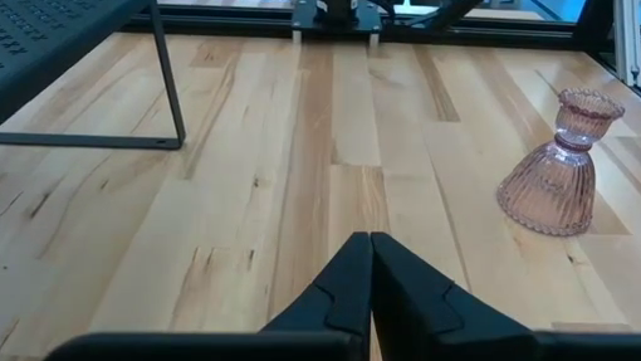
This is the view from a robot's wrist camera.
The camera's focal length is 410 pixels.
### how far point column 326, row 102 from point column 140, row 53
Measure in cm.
Close to 28.4cm.

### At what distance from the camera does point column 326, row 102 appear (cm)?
Roughly 45.5cm from the viewpoint.

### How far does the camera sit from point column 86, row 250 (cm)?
The depth is 28.0cm.

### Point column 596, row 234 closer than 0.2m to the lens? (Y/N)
N.

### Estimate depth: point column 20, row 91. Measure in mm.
Close to 169mm.

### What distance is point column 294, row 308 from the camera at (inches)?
Point column 294, row 308 sits about 2.6in away.

